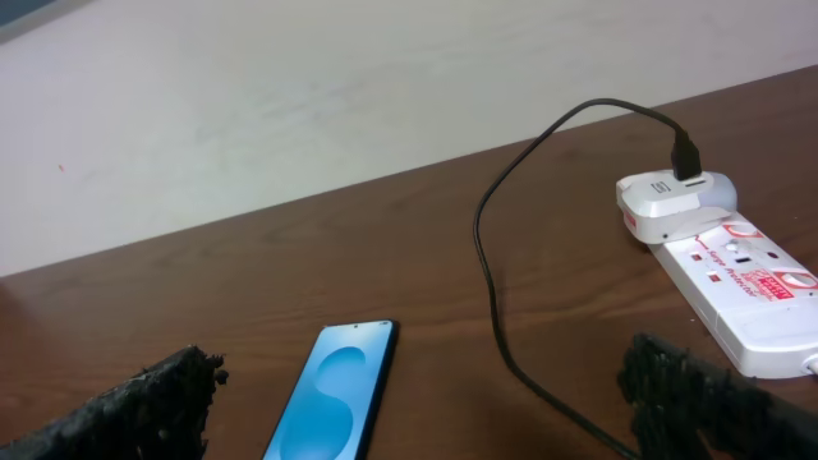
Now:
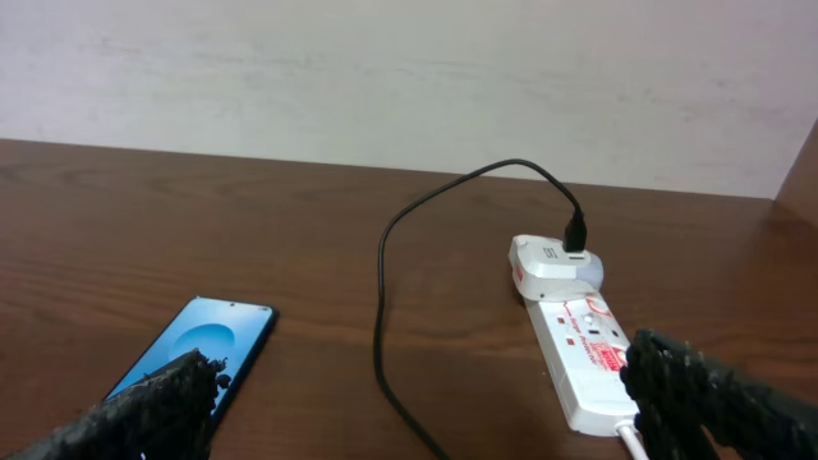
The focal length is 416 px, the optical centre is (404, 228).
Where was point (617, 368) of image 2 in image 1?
[787, 295]
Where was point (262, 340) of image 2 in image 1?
[390, 352]
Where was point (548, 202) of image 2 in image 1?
[648, 132]
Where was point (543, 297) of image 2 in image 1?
[667, 237]
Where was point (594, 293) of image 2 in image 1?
[732, 216]
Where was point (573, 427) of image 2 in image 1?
[746, 373]
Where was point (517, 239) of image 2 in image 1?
[620, 183]
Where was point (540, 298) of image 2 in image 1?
[663, 239]
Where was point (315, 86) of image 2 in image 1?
[372, 102]
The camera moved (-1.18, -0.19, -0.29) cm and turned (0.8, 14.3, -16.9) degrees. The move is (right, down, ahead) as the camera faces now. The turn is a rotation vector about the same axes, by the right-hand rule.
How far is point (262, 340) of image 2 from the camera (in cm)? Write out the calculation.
Match in image 1: (390, 352)
Lens distortion: small
Without the rotation = (390, 352) rotated by (-0.8, -14.3, 16.9) degrees = (245, 339)
Parallax in x = 245 - 262 = -17 px
Pixels from centre = 245 - 404 = -159 px
Depth = (focal length × move right - pixels from centre × move ahead) / parallax = (416 × (-1.18) - (-159) × (-0.29)) / (-17) = (-490.88 - 46.11) / (-17) = -536.99 / (-17) = 31.6 cm
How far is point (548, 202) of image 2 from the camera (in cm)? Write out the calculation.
Match in image 1: (648, 132)
Lens distortion: small
Without the rotation = (648, 132) rotated by (-0.8, -14.3, 16.9) degrees = (539, 201)
Parallax in x = 539 - 548 = -9 px, too small to triangulate
Depth ≈ 55.6 cm
